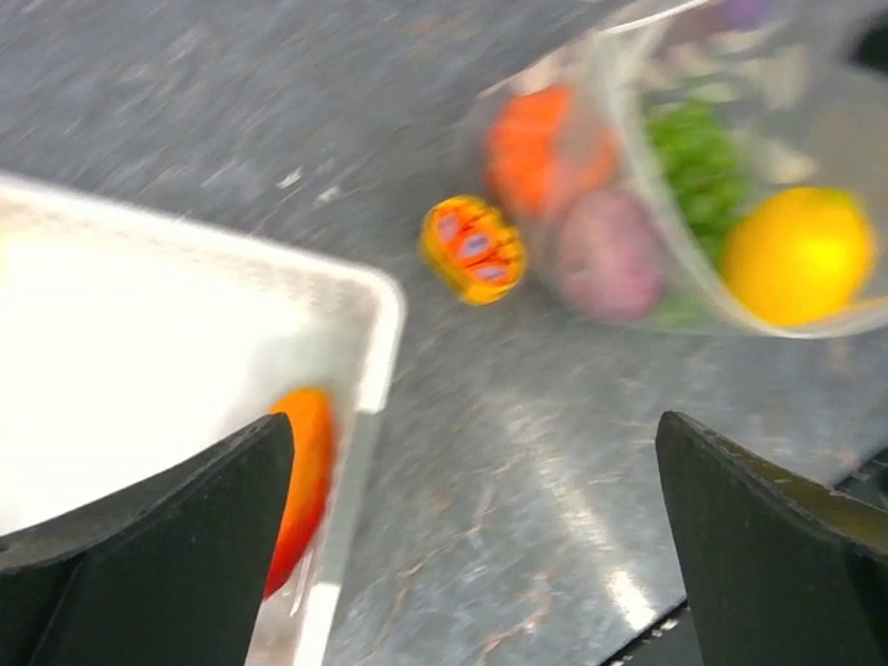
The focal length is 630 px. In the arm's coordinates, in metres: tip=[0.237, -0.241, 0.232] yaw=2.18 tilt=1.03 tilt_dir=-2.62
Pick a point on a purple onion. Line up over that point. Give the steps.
Purple onion: at (604, 254)
Spot straight below the gripper: (419, 433)
Error right in the image ≈ 0.091 m
Error up in the image ≈ 0.092 m
Image right, in the arm's axes = (cos(yaw), sin(yaw)) = (cos(2.18), sin(2.18)) = (-0.572, 0.820)
Image up, in the arm's axes = (-sin(yaw), cos(yaw)) = (-0.820, -0.572)
Move = error right * image right + error up * image up = 0.091 * (-0.572, 0.820) + 0.092 * (-0.820, -0.572) = (-0.127, 0.022) m
Goal = tip + move = (0.237, -0.241) + (-0.127, 0.022) = (0.110, -0.219) m
Length of the move = sqrt((-0.127)^2 + 0.022^2) = 0.129 m
Already lined up (within 0.02 m)? 0.129 >= 0.02, so no
